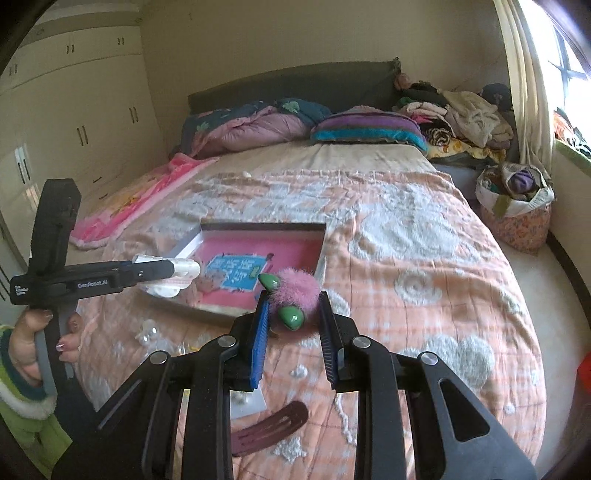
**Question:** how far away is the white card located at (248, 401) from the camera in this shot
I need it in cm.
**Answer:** Approx. 20.4 cm

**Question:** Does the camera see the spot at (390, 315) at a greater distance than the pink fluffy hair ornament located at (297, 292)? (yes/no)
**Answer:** Yes

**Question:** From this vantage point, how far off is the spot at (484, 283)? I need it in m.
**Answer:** Approx. 0.254 m

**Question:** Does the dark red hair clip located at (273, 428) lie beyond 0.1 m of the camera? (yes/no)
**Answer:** Yes

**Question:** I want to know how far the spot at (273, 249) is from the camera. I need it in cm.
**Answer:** Approx. 43.9 cm

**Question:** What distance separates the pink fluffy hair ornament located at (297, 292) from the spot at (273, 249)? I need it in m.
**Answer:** Approx. 0.325 m

